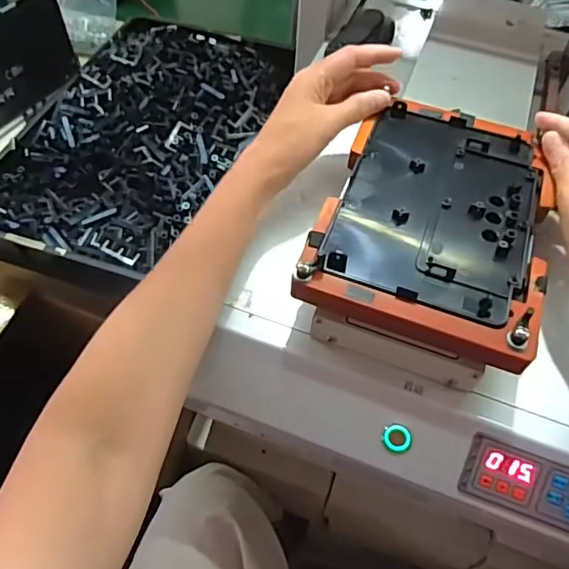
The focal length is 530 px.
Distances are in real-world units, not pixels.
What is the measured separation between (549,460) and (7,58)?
771 mm

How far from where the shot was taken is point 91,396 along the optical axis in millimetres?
298

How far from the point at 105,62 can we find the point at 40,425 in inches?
22.61

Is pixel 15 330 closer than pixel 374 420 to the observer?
No

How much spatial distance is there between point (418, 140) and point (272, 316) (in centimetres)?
18.9

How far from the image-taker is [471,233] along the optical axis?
38.1 centimetres

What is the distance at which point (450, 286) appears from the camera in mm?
354

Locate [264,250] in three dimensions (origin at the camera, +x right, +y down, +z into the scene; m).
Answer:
(-0.017, -0.029, 0.449)

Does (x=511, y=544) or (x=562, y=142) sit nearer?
(x=562, y=142)

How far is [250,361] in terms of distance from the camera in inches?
15.40

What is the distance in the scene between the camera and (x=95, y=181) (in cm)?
65.3

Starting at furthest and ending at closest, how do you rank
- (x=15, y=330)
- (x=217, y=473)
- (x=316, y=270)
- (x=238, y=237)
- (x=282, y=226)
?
(x=15, y=330), (x=217, y=473), (x=282, y=226), (x=238, y=237), (x=316, y=270)

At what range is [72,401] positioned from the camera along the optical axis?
298 mm

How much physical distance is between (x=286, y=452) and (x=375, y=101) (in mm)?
453

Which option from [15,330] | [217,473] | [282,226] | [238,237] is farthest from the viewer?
[15,330]

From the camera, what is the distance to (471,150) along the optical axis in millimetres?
427

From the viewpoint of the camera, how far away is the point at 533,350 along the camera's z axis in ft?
1.084

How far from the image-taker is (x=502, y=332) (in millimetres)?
334

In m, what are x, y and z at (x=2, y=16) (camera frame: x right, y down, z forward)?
(-0.363, -0.345, 0.669)

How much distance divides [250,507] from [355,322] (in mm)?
313

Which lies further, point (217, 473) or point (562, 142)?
point (217, 473)

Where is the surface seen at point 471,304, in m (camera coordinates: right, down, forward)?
(0.122, 0.013, 0.345)

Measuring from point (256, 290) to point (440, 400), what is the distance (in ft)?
0.526
